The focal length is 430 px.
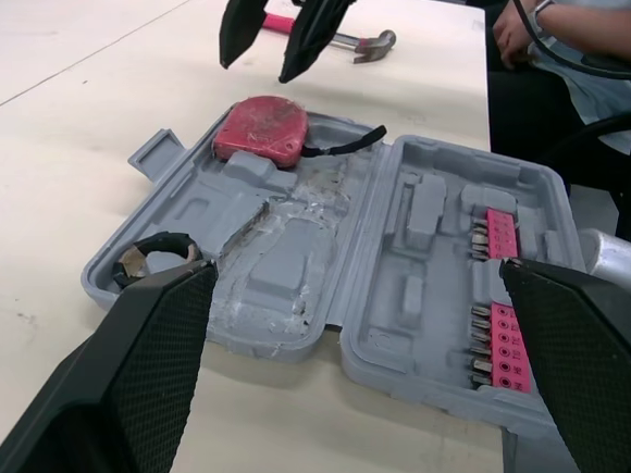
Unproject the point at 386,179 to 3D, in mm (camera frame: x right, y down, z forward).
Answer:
(46, -37, 275)

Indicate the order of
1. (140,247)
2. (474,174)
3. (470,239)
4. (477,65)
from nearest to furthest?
1. (140,247)
2. (470,239)
3. (474,174)
4. (477,65)

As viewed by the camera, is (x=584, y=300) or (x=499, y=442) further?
(x=499, y=442)

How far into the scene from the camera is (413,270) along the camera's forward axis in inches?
9.22

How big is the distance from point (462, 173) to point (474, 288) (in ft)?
0.387

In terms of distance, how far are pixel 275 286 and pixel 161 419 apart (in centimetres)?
15.1

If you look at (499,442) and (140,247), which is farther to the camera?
(140,247)

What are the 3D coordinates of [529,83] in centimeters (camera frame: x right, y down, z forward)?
(44.9, -32.3, 87.5)

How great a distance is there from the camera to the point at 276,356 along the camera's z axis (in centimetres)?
18.5

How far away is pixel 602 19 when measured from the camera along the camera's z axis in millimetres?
743

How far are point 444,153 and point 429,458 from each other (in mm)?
208

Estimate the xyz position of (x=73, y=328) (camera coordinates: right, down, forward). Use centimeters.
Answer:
(-11.7, 4.5, 20.7)

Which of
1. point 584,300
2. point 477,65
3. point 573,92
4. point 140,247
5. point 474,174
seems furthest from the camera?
point 573,92

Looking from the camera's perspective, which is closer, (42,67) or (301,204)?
(301,204)

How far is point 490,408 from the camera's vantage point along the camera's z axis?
6.67 inches

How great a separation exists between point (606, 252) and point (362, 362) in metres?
0.259

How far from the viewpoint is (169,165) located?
26.8cm

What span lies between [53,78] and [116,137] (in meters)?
0.125

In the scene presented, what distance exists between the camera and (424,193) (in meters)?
0.271

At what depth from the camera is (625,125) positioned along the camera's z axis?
0.799 metres

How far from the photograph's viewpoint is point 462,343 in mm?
205

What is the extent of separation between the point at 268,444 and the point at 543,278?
135mm

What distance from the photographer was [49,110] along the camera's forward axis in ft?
1.141
